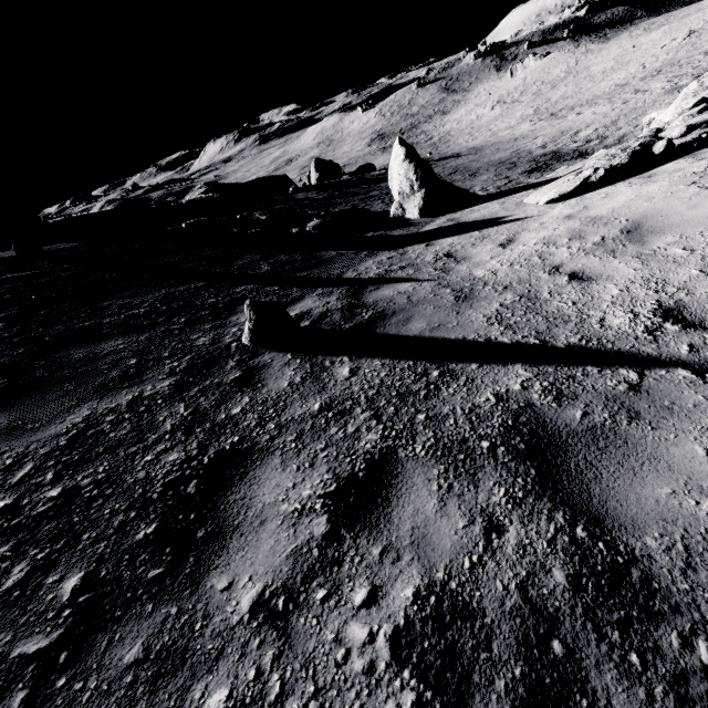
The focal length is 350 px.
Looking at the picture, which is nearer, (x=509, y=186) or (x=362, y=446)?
(x=362, y=446)

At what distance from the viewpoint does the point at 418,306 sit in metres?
4.73

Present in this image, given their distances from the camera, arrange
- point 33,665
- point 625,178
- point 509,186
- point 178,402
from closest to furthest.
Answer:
point 33,665 < point 178,402 < point 625,178 < point 509,186

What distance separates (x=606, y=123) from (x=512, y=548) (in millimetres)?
34895

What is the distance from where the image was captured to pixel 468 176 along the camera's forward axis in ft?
74.4

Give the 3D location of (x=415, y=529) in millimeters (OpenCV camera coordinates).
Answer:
(330, 942, 1902)

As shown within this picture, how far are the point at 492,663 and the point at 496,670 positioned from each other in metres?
0.02

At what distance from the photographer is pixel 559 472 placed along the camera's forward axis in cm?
208

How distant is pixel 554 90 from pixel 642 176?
219 feet

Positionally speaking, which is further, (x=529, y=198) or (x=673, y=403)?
(x=529, y=198)

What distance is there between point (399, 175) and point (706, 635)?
13.4 m

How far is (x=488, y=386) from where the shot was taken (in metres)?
2.94

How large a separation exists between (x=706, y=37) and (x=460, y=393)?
62646mm

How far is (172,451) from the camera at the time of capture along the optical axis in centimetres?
274

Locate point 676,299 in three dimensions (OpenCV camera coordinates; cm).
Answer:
(315, -54, 346)

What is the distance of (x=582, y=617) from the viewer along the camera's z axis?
1444 millimetres

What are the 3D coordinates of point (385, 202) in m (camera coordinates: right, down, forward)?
(1.57, -7.50, 17.59)

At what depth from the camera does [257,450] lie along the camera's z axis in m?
2.64

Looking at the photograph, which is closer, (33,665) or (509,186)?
(33,665)

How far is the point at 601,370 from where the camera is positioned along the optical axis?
288cm

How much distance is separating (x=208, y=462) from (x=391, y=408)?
4.72ft

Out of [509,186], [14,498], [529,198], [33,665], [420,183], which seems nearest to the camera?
[33,665]

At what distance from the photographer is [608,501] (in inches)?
73.6
